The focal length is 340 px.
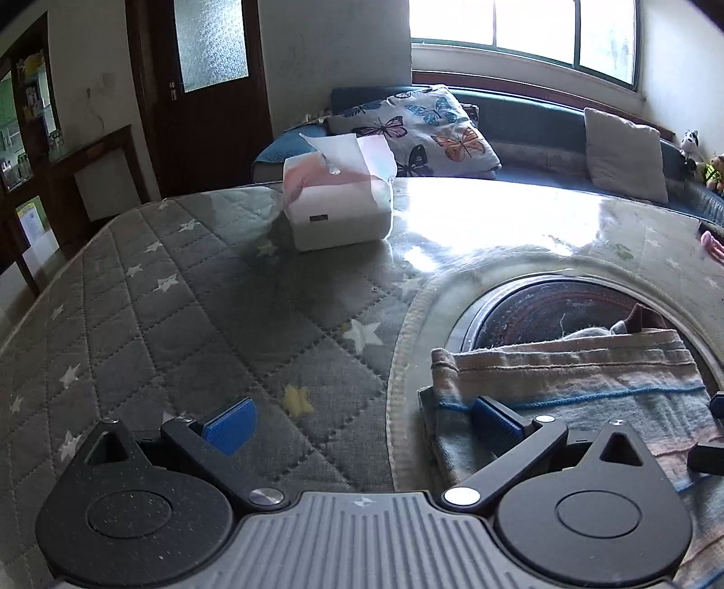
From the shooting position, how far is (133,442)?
7.2cm

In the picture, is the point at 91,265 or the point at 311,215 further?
the point at 91,265

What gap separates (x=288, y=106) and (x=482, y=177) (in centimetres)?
108.5

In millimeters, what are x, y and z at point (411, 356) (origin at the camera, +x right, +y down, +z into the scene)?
(28, 22, 196)

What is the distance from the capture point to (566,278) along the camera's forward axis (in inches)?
9.88

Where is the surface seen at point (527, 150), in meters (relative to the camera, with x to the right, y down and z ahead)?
(0.842, -0.869, 1.438)

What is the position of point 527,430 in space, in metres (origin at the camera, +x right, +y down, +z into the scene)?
(0.052, 0.036, 0.095)

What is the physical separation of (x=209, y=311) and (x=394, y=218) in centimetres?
19.6

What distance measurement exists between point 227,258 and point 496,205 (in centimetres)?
29.2

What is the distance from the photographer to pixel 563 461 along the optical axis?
0.082m

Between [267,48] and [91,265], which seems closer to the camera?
[91,265]

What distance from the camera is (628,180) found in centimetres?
131.3

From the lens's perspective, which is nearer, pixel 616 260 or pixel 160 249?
pixel 616 260

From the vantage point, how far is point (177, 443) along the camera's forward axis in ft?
0.252

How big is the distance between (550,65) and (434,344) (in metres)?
2.675

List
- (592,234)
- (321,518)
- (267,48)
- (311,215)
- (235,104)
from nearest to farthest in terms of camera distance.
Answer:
(321,518) → (311,215) → (592,234) → (267,48) → (235,104)

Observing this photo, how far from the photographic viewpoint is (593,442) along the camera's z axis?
0.243 ft

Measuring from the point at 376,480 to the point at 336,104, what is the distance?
169.7 cm

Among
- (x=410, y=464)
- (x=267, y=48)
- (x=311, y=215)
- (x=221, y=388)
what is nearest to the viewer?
(x=410, y=464)

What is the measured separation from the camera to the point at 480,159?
4.004 ft

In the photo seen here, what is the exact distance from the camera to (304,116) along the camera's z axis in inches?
60.96

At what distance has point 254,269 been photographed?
0.270 meters

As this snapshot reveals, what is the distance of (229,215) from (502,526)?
1.286 feet
